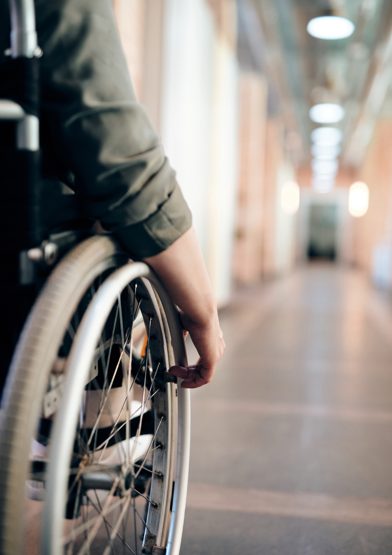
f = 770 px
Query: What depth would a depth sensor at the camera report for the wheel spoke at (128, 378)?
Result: around 118.7 cm
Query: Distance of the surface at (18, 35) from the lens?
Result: around 96.9 cm
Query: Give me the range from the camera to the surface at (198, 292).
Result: around 113.3 cm
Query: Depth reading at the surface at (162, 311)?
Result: around 120.0 cm
